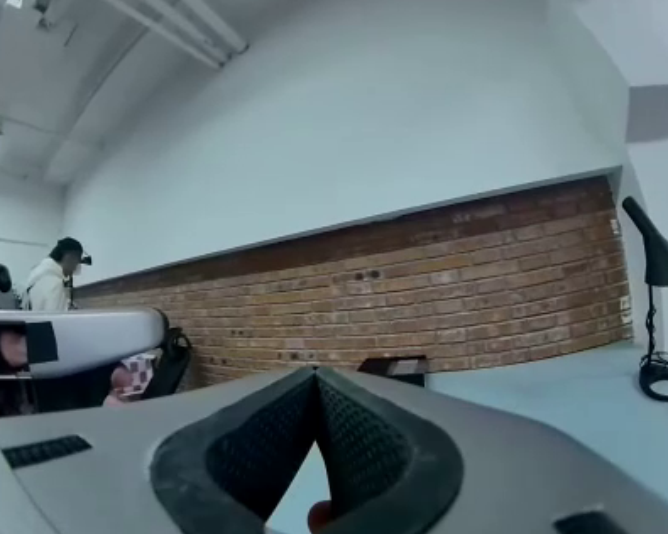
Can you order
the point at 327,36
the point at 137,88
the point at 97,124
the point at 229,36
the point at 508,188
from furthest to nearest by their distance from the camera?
the point at 97,124, the point at 137,88, the point at 229,36, the point at 327,36, the point at 508,188

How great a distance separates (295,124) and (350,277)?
804 millimetres

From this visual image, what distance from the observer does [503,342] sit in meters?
0.912

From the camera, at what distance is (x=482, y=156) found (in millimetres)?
830

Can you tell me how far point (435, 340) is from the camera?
39.91 inches

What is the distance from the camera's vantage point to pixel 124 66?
137.8cm

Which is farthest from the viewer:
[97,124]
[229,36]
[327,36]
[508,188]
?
[97,124]

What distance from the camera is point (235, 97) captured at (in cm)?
130.7

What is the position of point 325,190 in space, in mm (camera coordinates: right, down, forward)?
(-35, -333, 1068)

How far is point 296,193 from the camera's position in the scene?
3.679ft

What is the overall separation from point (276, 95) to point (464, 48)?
0.970m

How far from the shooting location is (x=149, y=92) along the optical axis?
173.1cm

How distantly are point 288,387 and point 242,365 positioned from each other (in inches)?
58.21

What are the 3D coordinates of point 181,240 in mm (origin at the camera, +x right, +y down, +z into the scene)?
(-943, -151, 1421)

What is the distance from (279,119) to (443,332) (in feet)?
4.189

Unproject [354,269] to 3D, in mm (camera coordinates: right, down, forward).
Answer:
(92, 12, 1155)

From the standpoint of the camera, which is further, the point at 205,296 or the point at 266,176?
the point at 205,296

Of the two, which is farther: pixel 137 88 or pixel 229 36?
pixel 137 88

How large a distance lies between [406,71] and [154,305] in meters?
2.252

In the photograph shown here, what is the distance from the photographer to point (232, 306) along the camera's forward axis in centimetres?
142.1

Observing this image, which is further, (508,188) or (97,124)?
(97,124)

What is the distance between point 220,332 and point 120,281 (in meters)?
1.466

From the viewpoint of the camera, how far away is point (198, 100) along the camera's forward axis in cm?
144.8
